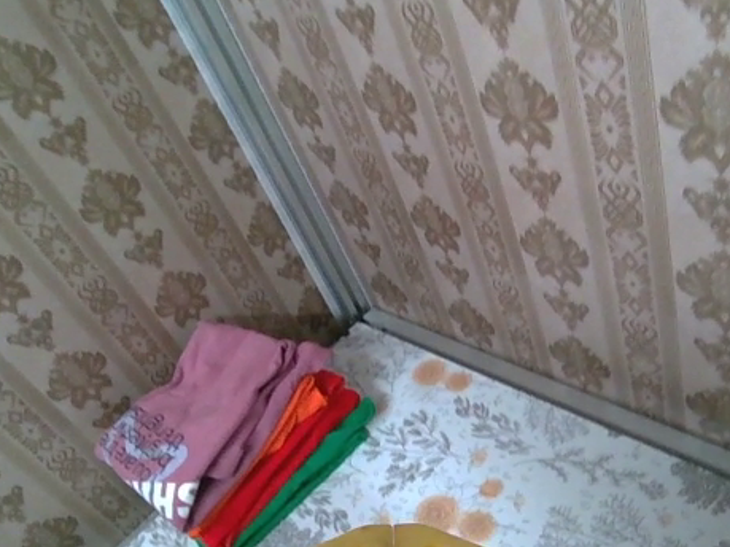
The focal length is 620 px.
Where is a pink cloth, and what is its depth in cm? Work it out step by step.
Location: (191, 436)
Endpoints: (139, 492), (273, 339)
Size in the image = sqrt((273 - 139)^2 + (492 - 339)^2) = 203 px
True size: about 19.6 cm
Depth = focal length * true size / size in the image = 620 * 19.6 / 203 = 59.9 cm
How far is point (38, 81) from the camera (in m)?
0.571
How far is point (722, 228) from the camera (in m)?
0.394
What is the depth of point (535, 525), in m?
0.523
